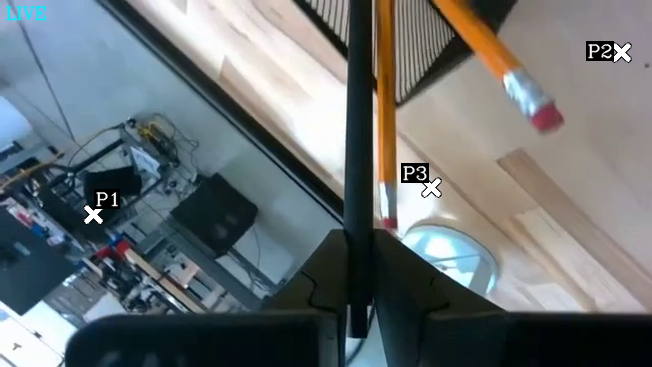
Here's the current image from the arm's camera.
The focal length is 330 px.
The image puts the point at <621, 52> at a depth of 0.17 m.
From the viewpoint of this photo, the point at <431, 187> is 0.31 m away.
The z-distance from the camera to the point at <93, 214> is 2.64 m.
